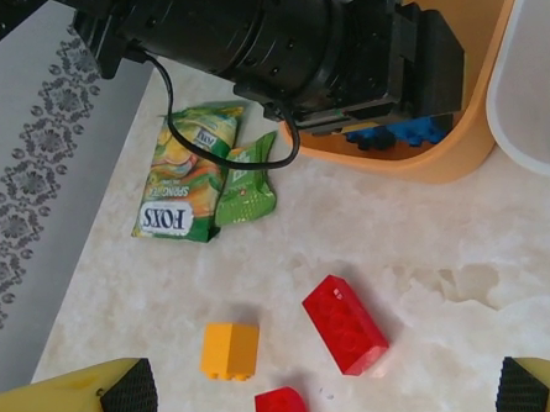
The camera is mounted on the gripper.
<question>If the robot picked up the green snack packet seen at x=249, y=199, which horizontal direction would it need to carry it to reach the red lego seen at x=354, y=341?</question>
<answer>Right.</answer>
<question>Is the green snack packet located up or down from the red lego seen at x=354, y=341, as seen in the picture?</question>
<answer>Up.</answer>
